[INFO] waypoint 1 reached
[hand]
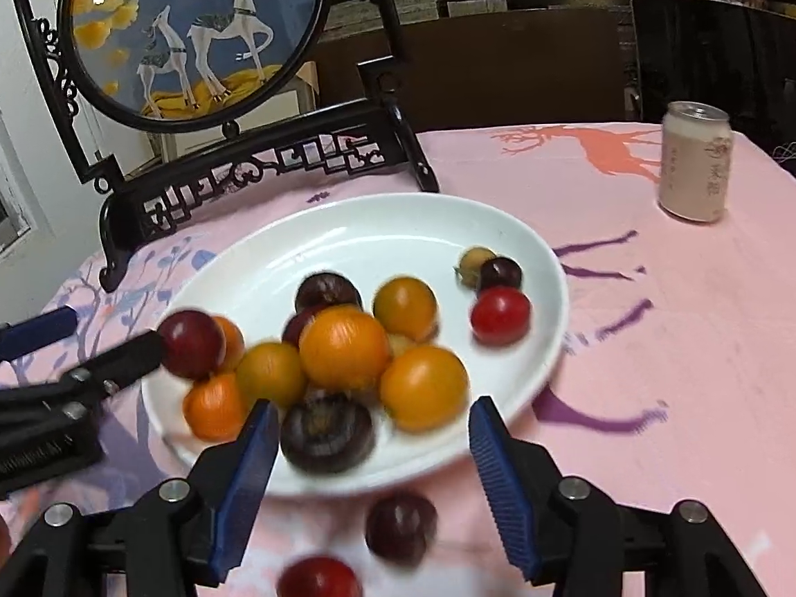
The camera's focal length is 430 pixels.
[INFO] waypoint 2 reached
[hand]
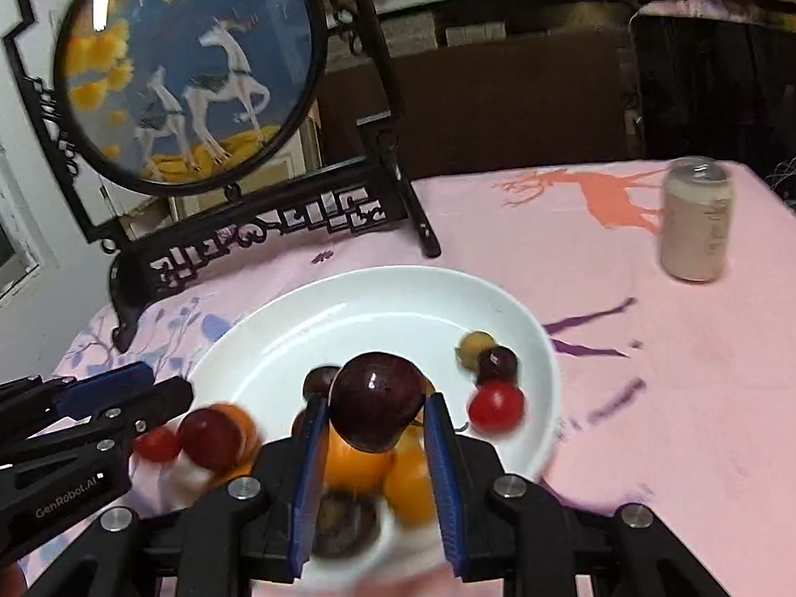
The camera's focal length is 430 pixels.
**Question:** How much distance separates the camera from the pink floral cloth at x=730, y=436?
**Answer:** 0.172 metres

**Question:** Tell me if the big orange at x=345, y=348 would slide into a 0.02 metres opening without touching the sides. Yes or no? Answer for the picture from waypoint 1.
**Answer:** no

